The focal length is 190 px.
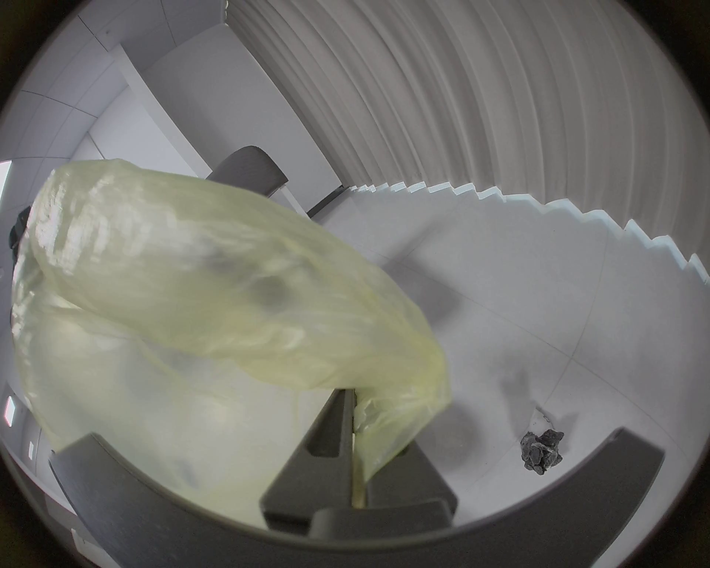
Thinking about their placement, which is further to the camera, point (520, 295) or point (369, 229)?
point (369, 229)

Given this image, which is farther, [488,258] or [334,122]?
[334,122]

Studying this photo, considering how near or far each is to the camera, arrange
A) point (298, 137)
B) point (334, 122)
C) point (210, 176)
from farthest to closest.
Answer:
1. point (298, 137)
2. point (334, 122)
3. point (210, 176)

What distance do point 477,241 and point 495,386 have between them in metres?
0.616

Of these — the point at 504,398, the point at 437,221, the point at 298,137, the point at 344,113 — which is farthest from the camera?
the point at 298,137

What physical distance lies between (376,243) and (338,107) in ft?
4.041

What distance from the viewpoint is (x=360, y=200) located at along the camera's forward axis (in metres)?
1.895

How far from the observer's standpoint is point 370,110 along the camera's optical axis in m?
1.067

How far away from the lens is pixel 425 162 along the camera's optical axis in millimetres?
1142

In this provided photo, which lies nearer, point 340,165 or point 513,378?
point 513,378

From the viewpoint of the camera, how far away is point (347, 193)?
231.5 centimetres

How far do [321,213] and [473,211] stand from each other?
174.6cm

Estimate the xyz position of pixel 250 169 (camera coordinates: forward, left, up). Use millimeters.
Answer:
(540, 354, 387)

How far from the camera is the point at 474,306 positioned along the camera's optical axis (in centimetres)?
60.2

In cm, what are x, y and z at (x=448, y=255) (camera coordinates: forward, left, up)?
(81.3, -42.1, 13.0)

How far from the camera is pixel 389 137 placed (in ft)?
3.879

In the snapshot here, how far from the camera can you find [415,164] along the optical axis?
49.18 inches

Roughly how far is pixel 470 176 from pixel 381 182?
92.1 centimetres

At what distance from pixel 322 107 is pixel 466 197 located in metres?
1.498

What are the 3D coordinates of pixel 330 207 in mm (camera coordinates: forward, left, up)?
(2241, 303, 937)

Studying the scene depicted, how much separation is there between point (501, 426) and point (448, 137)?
4.323 ft

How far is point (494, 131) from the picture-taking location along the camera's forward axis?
61.1 cm

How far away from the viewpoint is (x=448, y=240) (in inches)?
34.37
